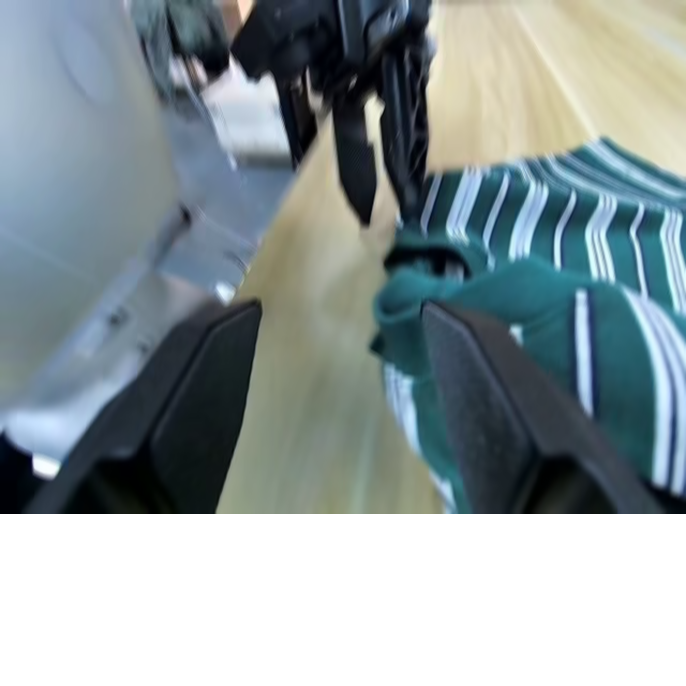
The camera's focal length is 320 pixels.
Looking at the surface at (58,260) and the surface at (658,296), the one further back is the surface at (658,296).
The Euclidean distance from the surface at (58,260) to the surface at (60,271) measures 4mm.
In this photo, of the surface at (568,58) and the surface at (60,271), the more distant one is the surface at (568,58).
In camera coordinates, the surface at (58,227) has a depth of 116mm.
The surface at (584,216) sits 194mm from the camera.
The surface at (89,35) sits 115mm from the camera.
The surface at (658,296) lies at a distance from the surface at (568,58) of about 413mm.
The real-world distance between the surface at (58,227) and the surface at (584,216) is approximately 258mm.
